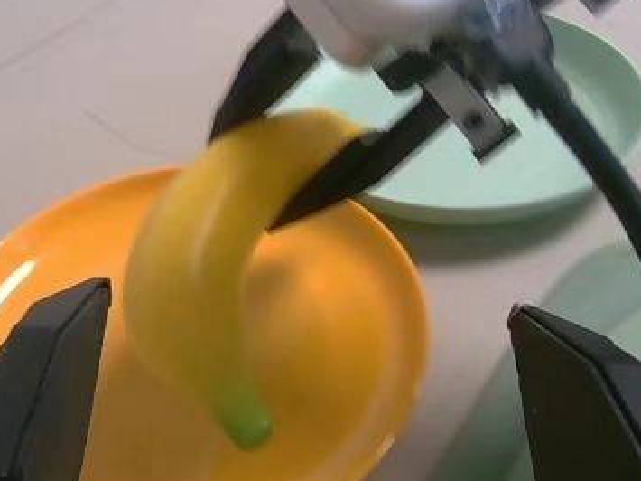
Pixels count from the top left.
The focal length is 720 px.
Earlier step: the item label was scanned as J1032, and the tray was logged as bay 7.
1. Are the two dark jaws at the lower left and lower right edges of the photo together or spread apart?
Spread apart
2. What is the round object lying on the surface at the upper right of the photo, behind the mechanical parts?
It is a pale green plate.
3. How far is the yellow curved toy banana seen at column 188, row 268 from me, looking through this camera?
22.7 cm
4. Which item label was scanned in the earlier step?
J1032
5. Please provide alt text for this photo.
A mechanical gripper holds a yellow toy banana with a green tip over an orange plate.
